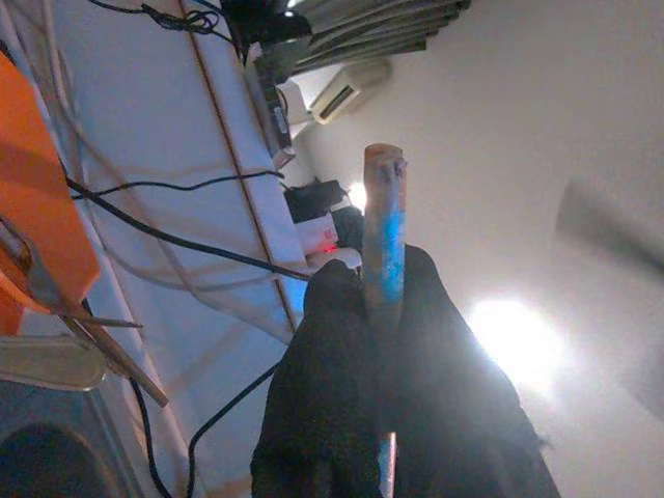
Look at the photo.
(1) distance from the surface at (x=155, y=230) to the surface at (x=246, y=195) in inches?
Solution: About 4.6 in.
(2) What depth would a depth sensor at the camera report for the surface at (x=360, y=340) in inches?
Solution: About 2.8 in.
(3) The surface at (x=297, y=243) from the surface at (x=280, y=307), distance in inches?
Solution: About 3.1 in.
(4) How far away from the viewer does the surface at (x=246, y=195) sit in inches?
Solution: About 18.5 in.
